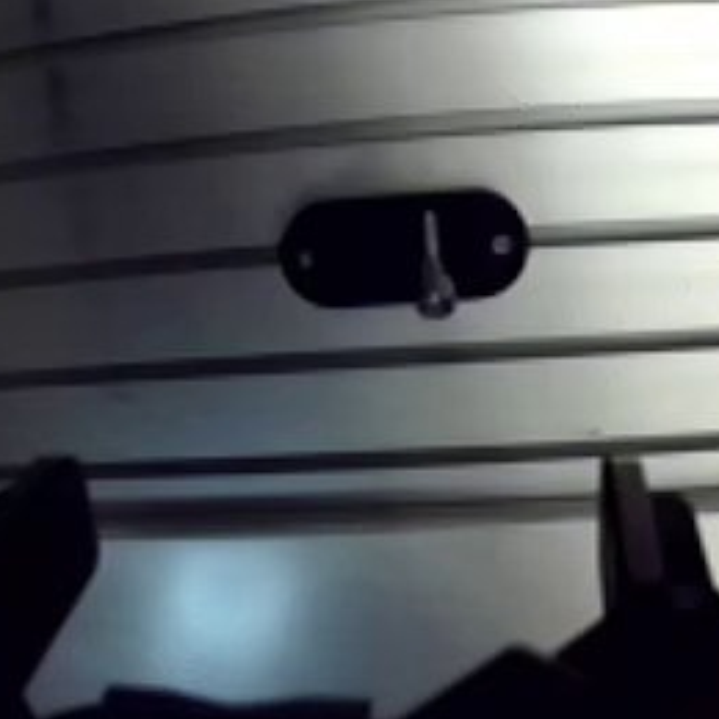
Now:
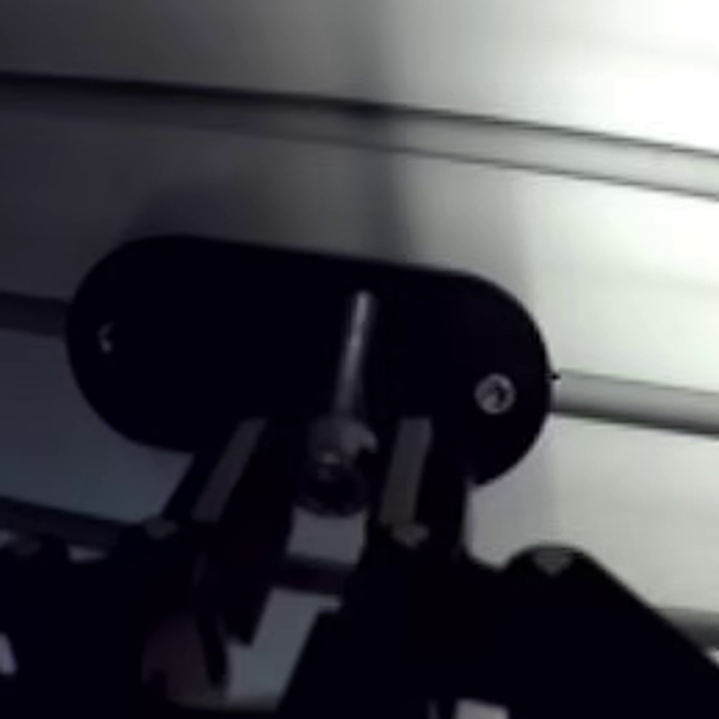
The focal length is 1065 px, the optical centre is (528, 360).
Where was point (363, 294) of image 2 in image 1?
[428, 211]
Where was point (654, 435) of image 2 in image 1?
[588, 248]
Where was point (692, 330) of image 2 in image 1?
[596, 192]
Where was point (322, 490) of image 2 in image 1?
[433, 310]
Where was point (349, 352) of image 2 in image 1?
[429, 241]
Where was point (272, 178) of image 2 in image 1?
[371, 162]
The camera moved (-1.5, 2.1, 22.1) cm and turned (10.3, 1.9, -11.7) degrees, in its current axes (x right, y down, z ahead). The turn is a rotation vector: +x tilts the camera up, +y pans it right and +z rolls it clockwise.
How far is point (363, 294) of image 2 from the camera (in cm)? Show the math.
In image 1: (428, 211)
Lens distortion: small
With the camera's turn undone = (428, 211) rotated by (-10.3, -1.9, 11.7) degrees = (406, 381)
Disparity in y = 381 − 294 = 87 px
Pixels from centre = 381 − 360 = 21 px
Depth = (focal length × move down − pixels from centre × move ahead) / disparity = (1065 × 2.1 − 21 × 22.1) / 87 = (2236.5 − 464.1) / 87 = 1772.4 / 87 = 20.4 cm
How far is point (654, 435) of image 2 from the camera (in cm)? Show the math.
In image 1: (588, 248)
Lens distortion: small
With the camera's turn undone = (588, 248) rotated by (-10.3, -1.9, 11.7) degrees = (555, 450)
Disparity in x = 555 − 654 = -99 px
Pixels from centre = 555 − 528 = 27 px
Depth = (focal length × move right − pixels from centre × move ahead) / disparity = (1065 × (-1.5) − 27 × 22.1) / (-99) = (-1597.5 − 596.7) / (-99) = -2194.2 / (-99) = 22.2 cm
